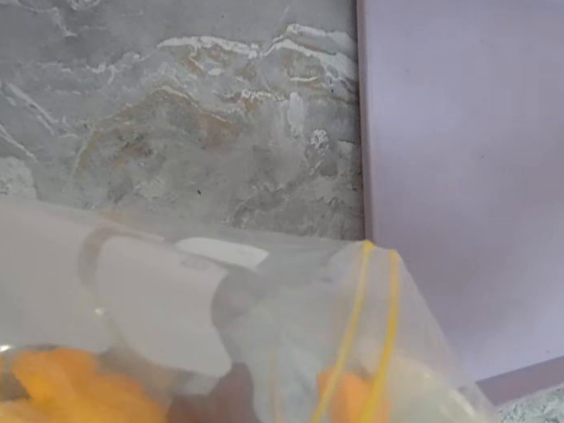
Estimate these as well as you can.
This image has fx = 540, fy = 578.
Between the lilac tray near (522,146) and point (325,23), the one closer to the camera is point (325,23).
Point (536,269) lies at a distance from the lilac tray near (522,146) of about 7 cm.
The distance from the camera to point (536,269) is 31 cm.
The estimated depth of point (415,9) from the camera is 26 cm.
